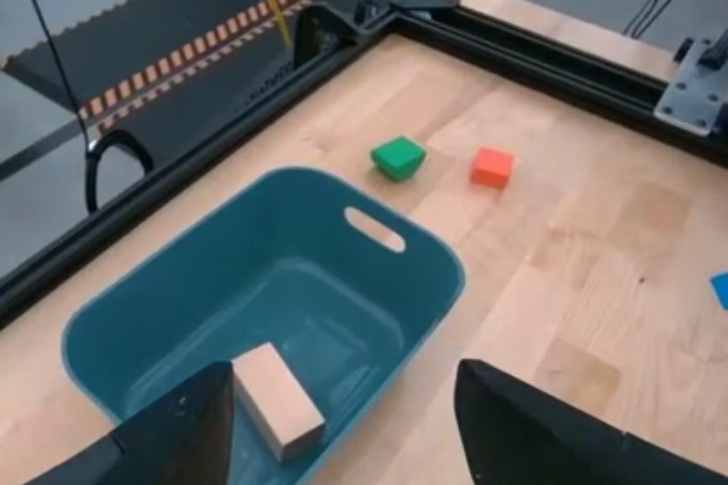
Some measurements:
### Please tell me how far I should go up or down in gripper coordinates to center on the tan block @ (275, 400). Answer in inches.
Go 4.4 inches down.

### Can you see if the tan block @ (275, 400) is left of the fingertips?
yep

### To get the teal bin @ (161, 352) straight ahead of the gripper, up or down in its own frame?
It's down.

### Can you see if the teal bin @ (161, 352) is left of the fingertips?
yep

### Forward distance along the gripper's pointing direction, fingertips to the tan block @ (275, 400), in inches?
7.5 inches ahead.

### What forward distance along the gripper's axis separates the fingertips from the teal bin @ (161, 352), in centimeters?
Roughly 23.2 centimeters ahead of the tips.

